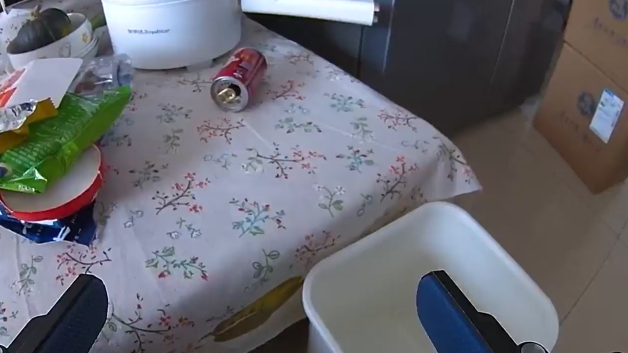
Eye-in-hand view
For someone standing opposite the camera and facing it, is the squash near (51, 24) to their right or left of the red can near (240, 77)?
right
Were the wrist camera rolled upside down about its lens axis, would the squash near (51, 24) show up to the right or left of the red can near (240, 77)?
right
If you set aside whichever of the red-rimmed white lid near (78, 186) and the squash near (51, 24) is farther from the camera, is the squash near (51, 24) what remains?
no
